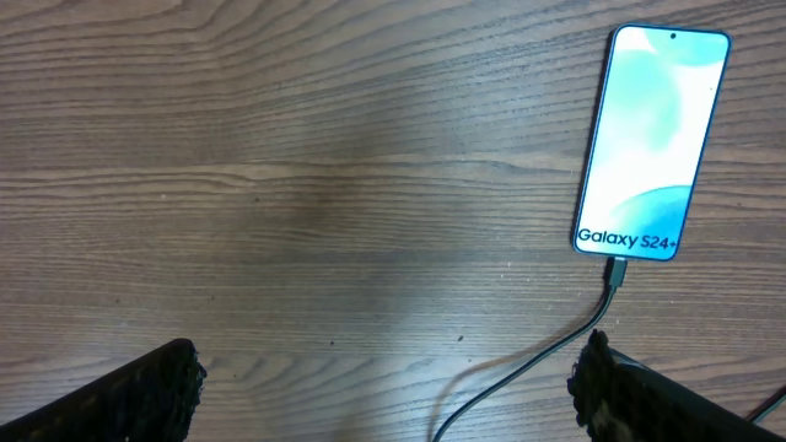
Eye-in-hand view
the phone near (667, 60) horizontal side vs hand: Right
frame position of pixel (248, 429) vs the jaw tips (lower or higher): Lower
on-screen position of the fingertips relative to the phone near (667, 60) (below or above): Below
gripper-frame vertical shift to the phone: Up 53 mm
